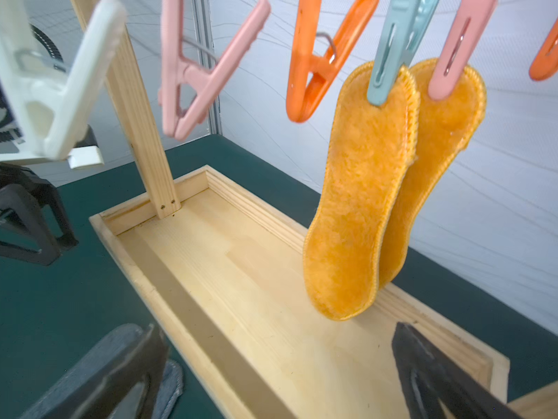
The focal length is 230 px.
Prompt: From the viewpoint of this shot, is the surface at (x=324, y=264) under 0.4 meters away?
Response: Yes

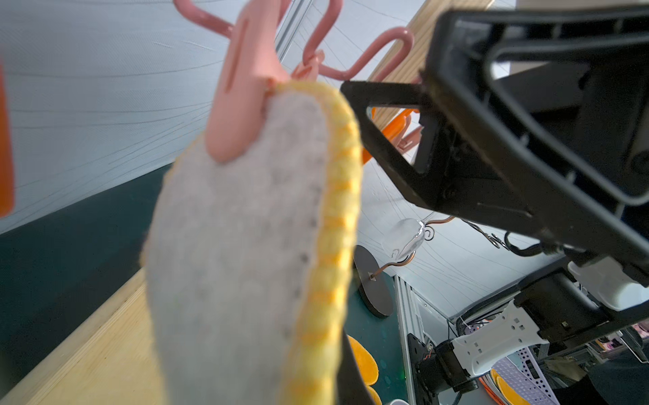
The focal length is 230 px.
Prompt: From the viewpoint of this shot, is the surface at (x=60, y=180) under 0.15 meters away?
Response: No

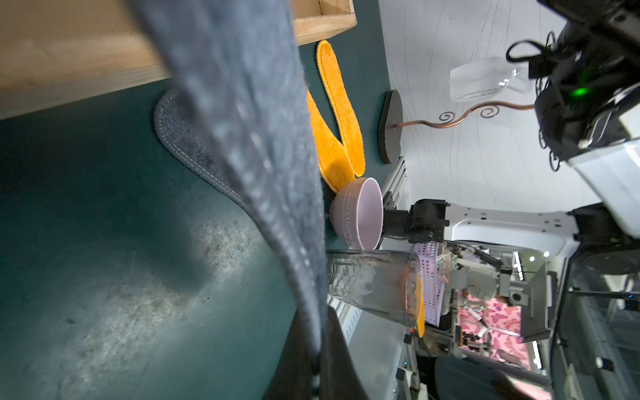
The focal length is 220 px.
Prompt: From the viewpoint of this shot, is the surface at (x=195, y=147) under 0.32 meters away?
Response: Yes

